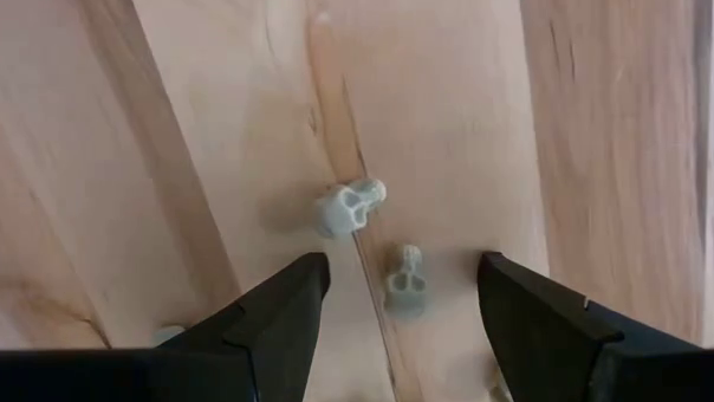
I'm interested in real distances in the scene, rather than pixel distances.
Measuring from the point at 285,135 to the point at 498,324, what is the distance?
0.068m

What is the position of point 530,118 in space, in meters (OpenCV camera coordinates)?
(0.042, -0.020, 0.092)

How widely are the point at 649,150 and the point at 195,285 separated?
4.92 inches

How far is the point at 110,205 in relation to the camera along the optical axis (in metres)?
0.100

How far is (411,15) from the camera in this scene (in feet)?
0.282

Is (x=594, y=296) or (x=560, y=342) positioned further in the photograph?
(x=594, y=296)

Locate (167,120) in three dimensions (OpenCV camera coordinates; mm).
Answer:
(-46, -20, 94)

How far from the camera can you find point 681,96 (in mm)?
90

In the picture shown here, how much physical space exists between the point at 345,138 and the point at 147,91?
4.9cm

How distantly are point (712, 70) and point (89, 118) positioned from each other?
151mm

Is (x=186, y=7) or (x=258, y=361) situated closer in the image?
(x=258, y=361)

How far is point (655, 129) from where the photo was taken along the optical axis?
9.3cm

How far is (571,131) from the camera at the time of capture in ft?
0.305

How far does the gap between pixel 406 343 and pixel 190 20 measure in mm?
101

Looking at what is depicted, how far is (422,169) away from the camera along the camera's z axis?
96 mm

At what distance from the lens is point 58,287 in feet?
0.354

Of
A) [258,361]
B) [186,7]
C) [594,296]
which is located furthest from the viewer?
[594,296]

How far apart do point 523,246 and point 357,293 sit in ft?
0.154

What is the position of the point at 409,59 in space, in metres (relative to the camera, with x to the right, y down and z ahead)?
(0.012, -0.033, 0.089)

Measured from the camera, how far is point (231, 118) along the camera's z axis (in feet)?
0.306

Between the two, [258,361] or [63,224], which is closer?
[258,361]

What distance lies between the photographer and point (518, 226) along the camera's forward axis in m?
0.100

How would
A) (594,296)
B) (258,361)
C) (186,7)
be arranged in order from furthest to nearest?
1. (594,296)
2. (186,7)
3. (258,361)
